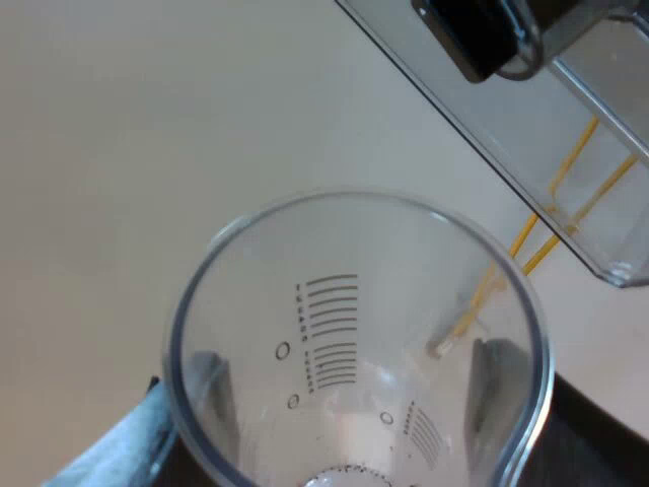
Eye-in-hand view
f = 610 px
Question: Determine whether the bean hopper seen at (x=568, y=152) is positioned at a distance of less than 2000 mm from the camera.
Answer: yes

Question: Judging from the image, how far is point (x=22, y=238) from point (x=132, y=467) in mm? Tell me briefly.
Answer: About 702 mm.

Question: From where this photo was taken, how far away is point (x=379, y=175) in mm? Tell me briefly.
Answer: Maybe 881 mm.

